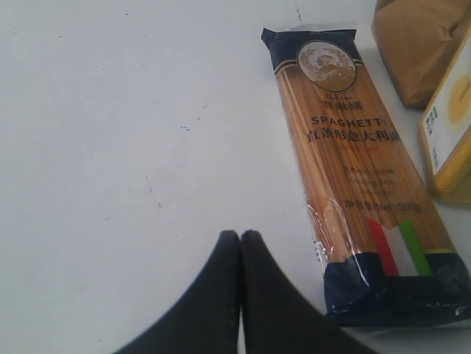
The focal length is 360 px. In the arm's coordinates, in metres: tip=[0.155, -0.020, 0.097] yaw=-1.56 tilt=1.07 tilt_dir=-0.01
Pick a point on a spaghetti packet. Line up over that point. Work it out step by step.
Spaghetti packet: at (396, 273)
Spot straight below the gripper: (229, 348)
Gap right in the picture ≈ 0.070 m
Gap up in the picture ≈ 0.013 m
Picture right, in the arm's axes = (cos(yaw), sin(yaw)) = (cos(-1.56), sin(-1.56)) = (0.011, -1.000)
Picture up, in the arm's axes = (-sin(yaw), cos(yaw)) = (1.000, 0.011)
Move = gap right × picture right + gap up × picture up = 0.070 × (0.011, -1.000) + 0.013 × (1.000, 0.011) = (0.014, -0.070) m
Goal = tip + move = (0.155, -0.020) + (0.014, -0.070) = (0.169, -0.090) m
Length of the move = √(0.014² + (-0.070)²) = 0.071 m
Lined up before the move (within 0.02 m)? 0.071 ≥ 0.02, so no
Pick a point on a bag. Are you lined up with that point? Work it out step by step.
Bag: at (419, 33)
Spot straight below the gripper: (229, 348)
Gap right in the picture ≈ 0.155 m
Gap up in the picture ≈ 0.225 m
Picture right, in the arm's axes = (cos(yaw), sin(yaw)) = (cos(-1.56), sin(-1.56)) = (0.011, -1.000)
Picture up, in the arm's axes = (-sin(yaw), cos(yaw)) = (1.000, 0.011)
Move = gap right × picture right + gap up × picture up = 0.155 × (0.011, -1.000) + 0.225 × (1.000, 0.011) = (0.227, -0.153) m
Goal = tip + move = (0.155, -0.020) + (0.227, -0.153) = (0.382, -0.173) m
Length of the move = √(0.227² + (-0.153)²) = 0.274 m
Lined up (within 0.02 m)? 0.274 ≥ 0.02, so no
